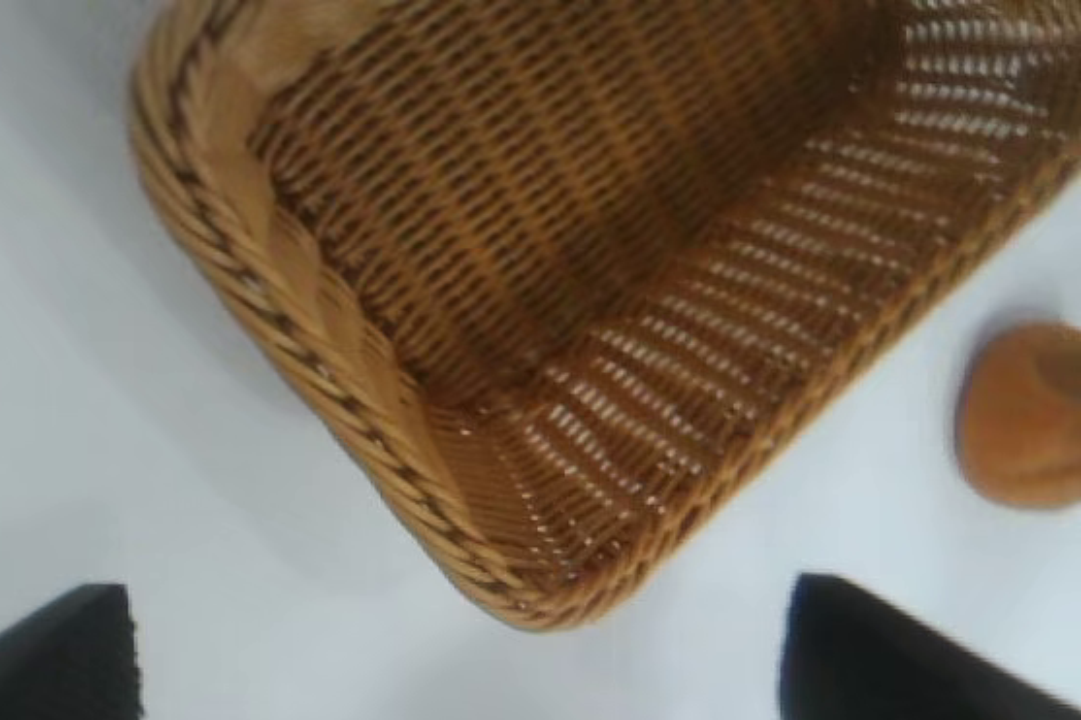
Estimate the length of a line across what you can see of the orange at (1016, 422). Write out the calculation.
True span ≈ 9.6 cm
Opposite edges: (1016, 317), (1016, 507)
Span in the image = 507 - 317 = 190 px
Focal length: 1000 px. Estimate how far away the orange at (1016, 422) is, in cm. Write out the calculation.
Depth = focal length · true span / span in the image = 1000 · 9.6 / 190 = 50.5 cm
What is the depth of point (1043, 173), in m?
0.328
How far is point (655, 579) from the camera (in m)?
0.449
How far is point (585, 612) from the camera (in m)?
0.288
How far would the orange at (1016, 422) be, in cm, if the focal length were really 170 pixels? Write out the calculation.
Depth = focal length · true span / span in the image = 170 · 9.6 / 190 = 8.6 cm
